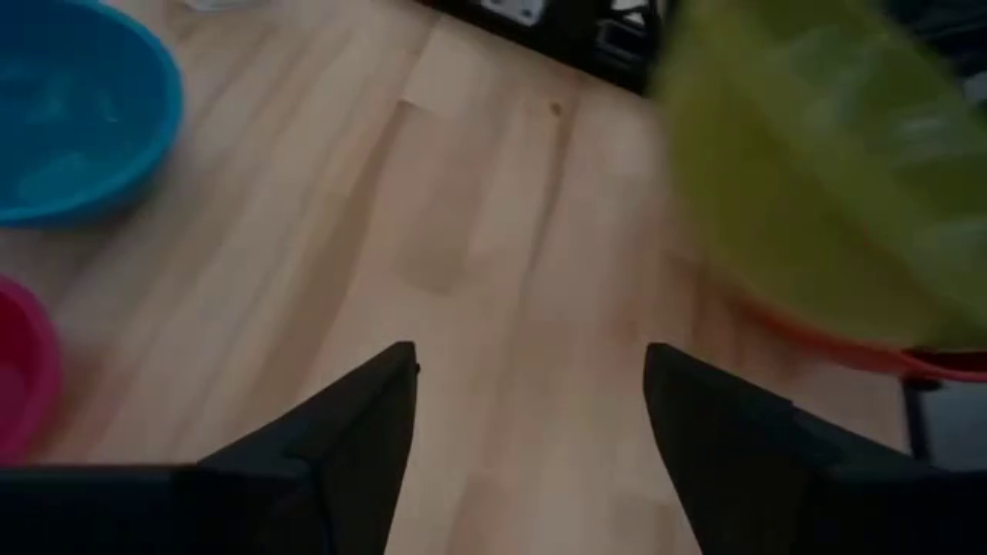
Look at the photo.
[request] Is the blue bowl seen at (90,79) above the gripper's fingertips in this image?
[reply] yes
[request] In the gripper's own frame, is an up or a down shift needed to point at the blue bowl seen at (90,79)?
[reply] up
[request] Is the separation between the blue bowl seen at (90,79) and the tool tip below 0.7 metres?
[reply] yes
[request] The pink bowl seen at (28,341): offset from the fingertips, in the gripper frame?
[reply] left 0.239 metres, then down 0.054 metres, then forward 0.119 metres
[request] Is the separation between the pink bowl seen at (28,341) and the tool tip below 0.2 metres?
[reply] no
